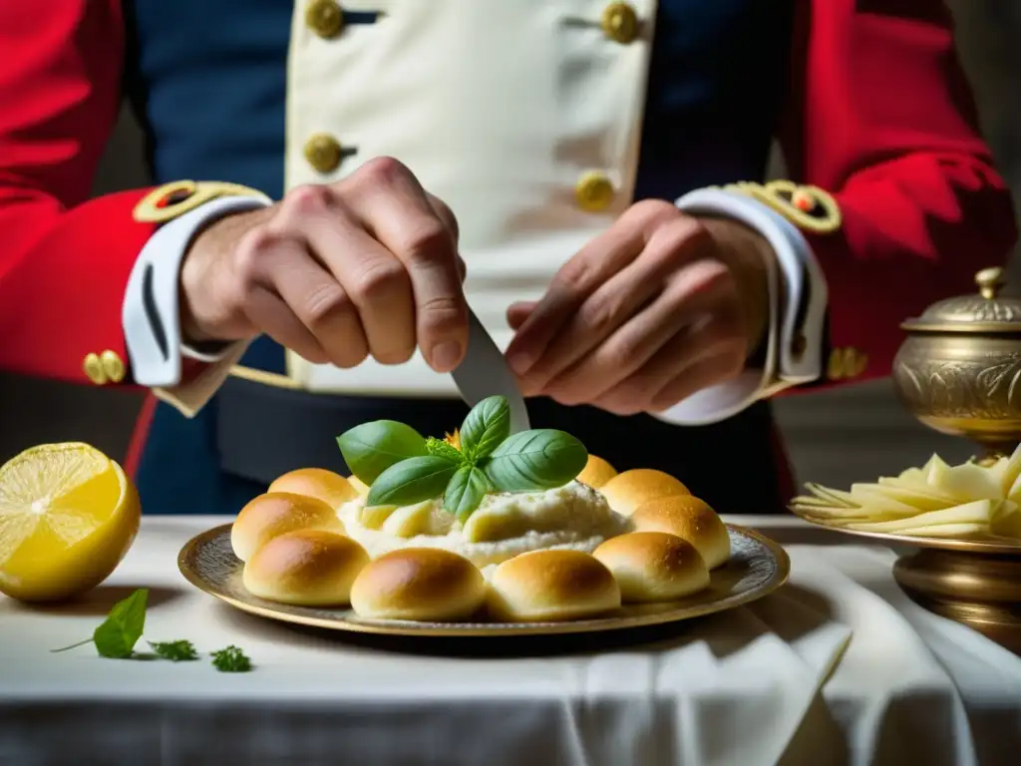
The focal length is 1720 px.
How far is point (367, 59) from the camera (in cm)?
128.2
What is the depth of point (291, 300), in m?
1.01
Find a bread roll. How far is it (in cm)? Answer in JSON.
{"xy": [419, 586], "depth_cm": 78.2}
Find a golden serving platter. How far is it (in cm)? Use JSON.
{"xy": [719, 595], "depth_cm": 83.1}
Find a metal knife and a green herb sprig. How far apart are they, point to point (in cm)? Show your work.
Metal knife: at (488, 374), depth ~ 102.0 cm
Green herb sprig: at (462, 468), depth ~ 88.4 cm
Offset in the image plane ~ 5.0 cm
Depth offset = 102.0 - 88.4 = 13.6 cm
Straight-line distance = sqrt(offset in the image plane**2 + depth offset**2) = sqrt(5.0**2 + 13.6**2) = 14.5 cm
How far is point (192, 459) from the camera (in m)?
1.41
